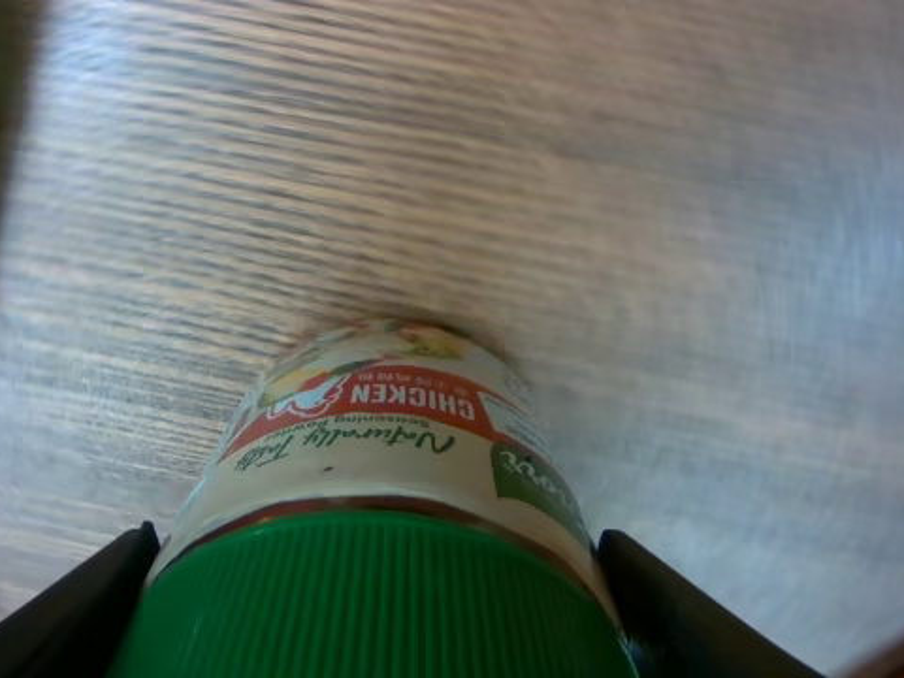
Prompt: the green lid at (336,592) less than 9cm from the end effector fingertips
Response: yep

